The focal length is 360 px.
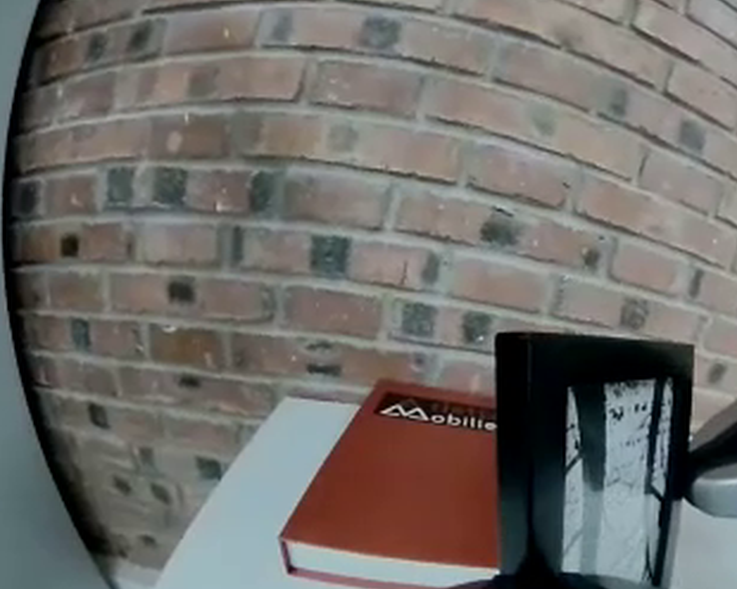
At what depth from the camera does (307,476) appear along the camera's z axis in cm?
30.8

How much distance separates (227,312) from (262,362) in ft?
0.231

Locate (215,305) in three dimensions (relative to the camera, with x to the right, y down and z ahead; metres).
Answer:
(-0.180, 0.008, 0.453)

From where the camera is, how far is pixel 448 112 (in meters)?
0.373

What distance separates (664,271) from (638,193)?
105 mm

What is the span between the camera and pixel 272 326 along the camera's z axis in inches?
17.50

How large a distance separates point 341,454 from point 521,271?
267mm

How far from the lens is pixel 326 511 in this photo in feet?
0.720

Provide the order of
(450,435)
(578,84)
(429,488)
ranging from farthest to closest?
(578,84) → (450,435) → (429,488)

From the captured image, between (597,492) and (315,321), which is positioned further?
(315,321)

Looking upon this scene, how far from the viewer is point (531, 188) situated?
14.42 inches

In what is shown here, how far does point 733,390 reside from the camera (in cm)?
33.6

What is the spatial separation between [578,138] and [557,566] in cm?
41.1

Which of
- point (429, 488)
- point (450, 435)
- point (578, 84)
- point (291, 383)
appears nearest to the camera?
point (429, 488)

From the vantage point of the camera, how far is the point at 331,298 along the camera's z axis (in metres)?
0.427

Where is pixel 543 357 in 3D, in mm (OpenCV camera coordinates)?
(46, 16, 88)

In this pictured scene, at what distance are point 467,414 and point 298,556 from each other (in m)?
0.215

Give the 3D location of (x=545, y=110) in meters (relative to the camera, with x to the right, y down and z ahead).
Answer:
(0.168, -0.208, 0.351)

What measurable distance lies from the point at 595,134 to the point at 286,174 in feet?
1.088

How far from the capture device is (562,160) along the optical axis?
1.165 ft

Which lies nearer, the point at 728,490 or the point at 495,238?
the point at 728,490

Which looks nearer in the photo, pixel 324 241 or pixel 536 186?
pixel 536 186

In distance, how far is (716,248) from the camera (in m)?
0.322
